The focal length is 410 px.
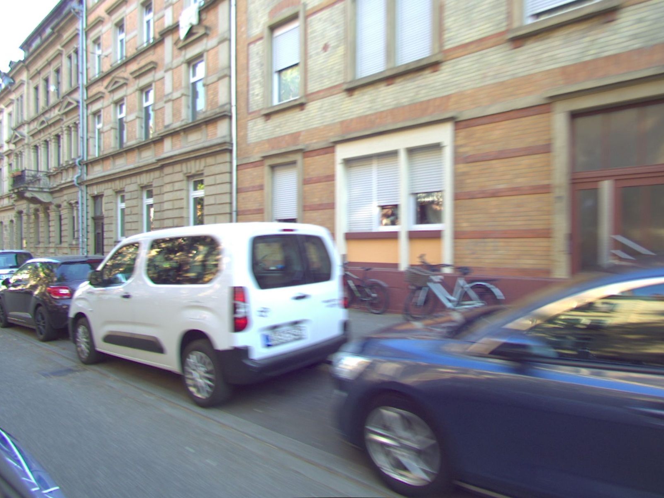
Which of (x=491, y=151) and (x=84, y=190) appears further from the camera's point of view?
(x=84, y=190)

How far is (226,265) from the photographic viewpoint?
152 inches

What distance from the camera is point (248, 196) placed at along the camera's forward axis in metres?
12.1

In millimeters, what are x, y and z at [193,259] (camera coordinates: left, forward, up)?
(1405, 4246, -101)

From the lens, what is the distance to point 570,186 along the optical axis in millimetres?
6661

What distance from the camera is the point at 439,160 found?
8.29 m

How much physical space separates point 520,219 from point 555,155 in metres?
1.15

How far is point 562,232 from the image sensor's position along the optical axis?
666 cm

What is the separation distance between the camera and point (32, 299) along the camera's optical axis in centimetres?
767

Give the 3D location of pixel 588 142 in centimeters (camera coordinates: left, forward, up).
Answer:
(-418, 661, 168)

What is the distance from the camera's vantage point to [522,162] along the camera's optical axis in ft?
23.2

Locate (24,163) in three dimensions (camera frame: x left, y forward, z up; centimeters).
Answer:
(1926, 2658, 519)

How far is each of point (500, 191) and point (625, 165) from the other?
1.88 m

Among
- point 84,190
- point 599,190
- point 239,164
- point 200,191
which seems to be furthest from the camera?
point 84,190

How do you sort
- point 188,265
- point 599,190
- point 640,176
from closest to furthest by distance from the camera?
point 188,265
point 640,176
point 599,190

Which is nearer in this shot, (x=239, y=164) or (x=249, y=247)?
(x=249, y=247)

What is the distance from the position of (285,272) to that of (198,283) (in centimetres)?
84

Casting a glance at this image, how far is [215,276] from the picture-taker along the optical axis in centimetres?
399

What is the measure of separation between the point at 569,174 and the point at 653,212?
128cm

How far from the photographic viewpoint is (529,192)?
7.01 meters

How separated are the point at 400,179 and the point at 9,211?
31.7m

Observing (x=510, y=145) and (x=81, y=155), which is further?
(x=81, y=155)

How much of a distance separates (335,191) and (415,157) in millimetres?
2090
